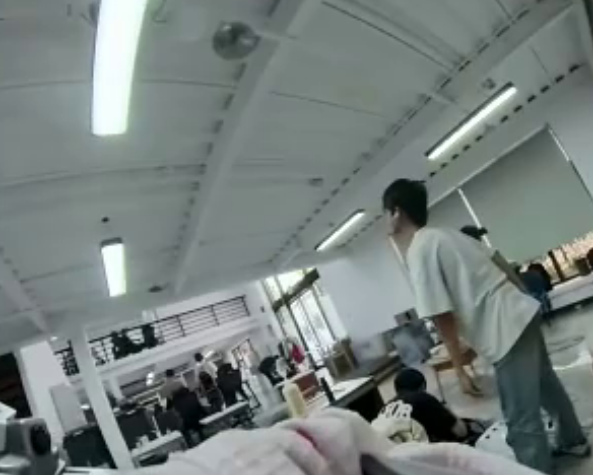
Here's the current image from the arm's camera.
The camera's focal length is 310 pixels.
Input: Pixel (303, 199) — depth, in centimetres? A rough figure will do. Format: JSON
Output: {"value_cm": 444}
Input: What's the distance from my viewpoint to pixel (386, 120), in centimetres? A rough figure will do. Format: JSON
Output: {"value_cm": 341}
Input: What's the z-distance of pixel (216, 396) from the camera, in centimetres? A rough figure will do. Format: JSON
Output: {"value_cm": 457}
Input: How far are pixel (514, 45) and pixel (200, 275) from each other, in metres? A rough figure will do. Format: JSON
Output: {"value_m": 4.85}
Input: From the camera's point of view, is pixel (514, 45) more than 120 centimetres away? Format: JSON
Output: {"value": true}
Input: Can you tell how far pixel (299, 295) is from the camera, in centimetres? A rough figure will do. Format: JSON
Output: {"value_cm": 541}
